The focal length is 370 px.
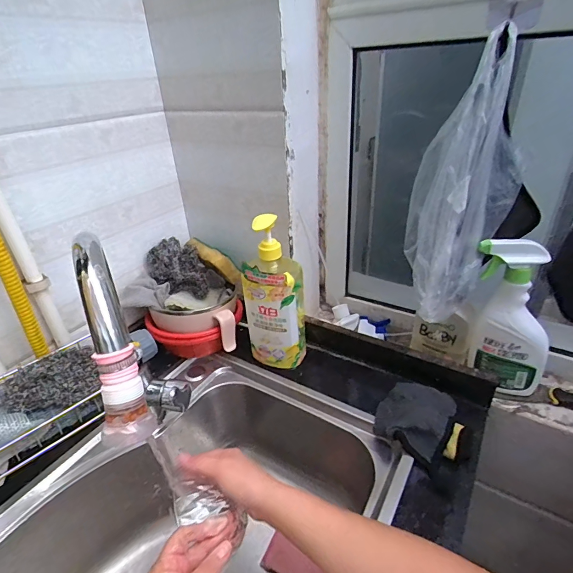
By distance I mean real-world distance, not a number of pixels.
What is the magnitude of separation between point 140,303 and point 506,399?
61.4cm

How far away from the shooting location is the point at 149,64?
0.600m

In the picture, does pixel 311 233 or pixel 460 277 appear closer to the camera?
pixel 460 277

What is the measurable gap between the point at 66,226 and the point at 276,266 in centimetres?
32.1

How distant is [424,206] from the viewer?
20.51 inches

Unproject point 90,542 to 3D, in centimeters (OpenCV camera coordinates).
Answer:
(-29.2, 38.2, 54.6)

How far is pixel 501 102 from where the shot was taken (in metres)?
0.434

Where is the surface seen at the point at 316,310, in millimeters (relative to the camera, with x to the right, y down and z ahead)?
(65, 52, 795)

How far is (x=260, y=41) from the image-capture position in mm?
499

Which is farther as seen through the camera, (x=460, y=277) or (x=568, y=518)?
(x=568, y=518)

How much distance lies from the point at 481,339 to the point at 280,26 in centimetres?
52.6

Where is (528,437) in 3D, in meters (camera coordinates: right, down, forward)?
(0.374, 0.233, 0.565)

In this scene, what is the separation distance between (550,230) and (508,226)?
2.174 ft

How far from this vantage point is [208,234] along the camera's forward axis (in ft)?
2.366

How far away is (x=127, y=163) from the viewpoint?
0.615 m

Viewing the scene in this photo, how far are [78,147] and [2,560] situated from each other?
0.553 meters

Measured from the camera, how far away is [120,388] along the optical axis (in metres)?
0.282

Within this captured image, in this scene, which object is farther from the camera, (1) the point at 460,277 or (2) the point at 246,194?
(2) the point at 246,194

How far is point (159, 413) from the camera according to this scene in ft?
1.866

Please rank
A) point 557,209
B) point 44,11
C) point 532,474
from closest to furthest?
point 44,11 → point 532,474 → point 557,209

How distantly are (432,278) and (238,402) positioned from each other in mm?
388

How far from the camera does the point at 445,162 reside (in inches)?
19.04

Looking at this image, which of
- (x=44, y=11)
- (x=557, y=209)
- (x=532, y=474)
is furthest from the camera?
(x=557, y=209)
